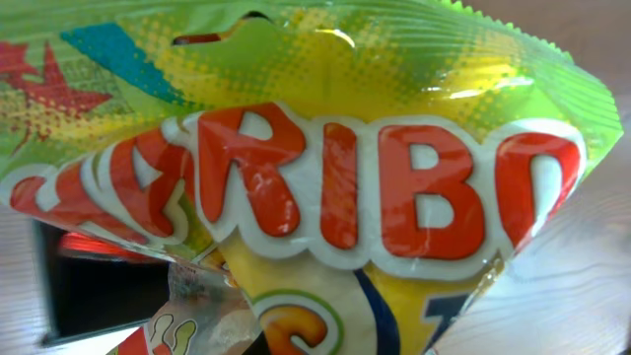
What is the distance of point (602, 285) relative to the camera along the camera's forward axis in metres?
0.55

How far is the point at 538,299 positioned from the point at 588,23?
37.7 cm

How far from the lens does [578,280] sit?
1.651 feet

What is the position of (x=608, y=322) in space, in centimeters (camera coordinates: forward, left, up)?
(58.2, -53.2, -26.6)

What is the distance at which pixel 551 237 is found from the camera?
1.469ft

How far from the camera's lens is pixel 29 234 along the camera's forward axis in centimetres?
19.2

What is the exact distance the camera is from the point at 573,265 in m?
0.49

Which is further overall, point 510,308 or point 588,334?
point 588,334

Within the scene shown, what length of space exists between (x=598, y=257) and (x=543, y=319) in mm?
153

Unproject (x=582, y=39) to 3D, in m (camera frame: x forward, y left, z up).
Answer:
(0.398, -0.331, 0.173)

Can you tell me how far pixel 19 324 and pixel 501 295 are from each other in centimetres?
48.6

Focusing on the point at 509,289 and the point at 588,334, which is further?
the point at 588,334

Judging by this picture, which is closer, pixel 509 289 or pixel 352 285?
pixel 352 285

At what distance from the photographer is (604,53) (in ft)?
1.39

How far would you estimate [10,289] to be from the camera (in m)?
0.19

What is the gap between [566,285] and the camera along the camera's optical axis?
0.49 m

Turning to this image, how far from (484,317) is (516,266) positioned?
0.08 m

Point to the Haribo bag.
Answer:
[325,187]
